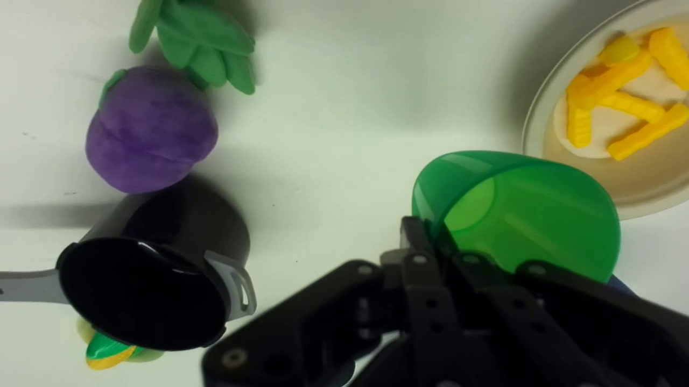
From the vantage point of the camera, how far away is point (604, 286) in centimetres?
11.2

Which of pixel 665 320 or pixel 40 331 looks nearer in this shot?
pixel 665 320

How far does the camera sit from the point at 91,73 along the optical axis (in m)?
0.264

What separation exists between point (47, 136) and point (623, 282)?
1.697 ft

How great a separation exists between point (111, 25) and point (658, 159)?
1.274ft

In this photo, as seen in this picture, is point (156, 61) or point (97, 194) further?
point (97, 194)

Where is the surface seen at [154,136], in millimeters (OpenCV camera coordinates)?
(-110, -34, 228)

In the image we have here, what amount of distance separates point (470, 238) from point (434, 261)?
10.0 cm

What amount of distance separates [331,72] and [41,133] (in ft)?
0.712

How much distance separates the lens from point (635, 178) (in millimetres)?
300

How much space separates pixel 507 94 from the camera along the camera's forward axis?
10.83 inches

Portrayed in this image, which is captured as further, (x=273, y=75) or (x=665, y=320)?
(x=273, y=75)

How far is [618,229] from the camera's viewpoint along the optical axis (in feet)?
0.525

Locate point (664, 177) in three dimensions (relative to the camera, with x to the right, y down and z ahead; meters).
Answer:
(0.234, -0.012, 0.291)

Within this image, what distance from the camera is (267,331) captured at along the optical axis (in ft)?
0.309

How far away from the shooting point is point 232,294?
277mm

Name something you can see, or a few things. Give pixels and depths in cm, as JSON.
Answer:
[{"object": "light green cup", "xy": [533, 220], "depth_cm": 19.5}]

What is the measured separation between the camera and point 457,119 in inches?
11.26
